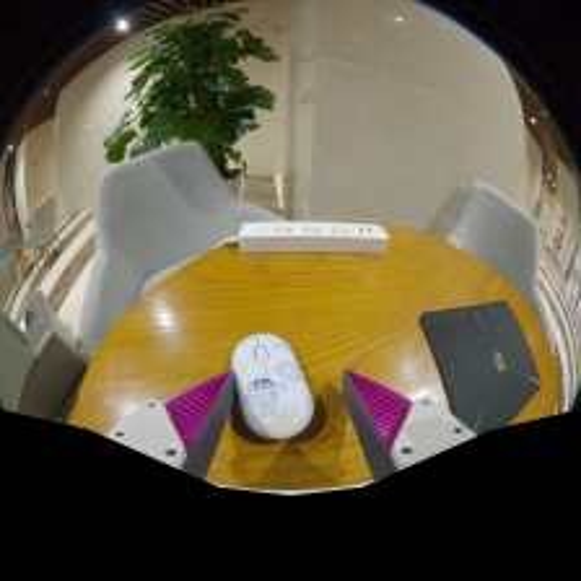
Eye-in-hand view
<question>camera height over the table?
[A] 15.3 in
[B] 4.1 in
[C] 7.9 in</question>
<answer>[C]</answer>
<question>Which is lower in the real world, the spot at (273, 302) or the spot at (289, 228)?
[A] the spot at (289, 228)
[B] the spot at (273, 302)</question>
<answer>[B]</answer>
